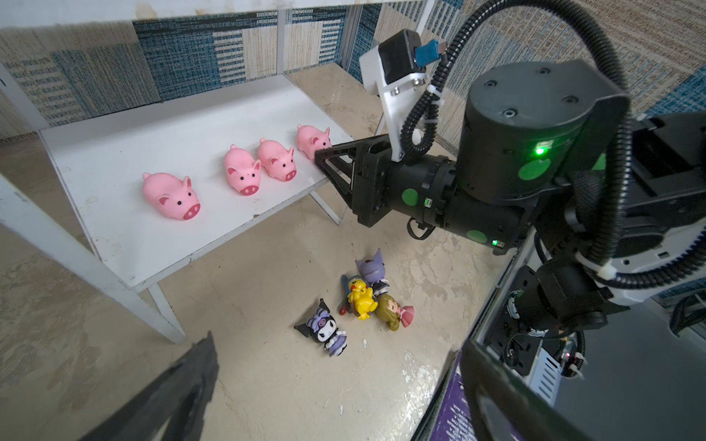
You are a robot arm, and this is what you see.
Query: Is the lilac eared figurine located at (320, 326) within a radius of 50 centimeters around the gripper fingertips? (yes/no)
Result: yes
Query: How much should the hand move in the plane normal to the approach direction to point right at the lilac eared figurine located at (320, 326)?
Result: left by 2.2 centimeters, down by 18.4 centimeters
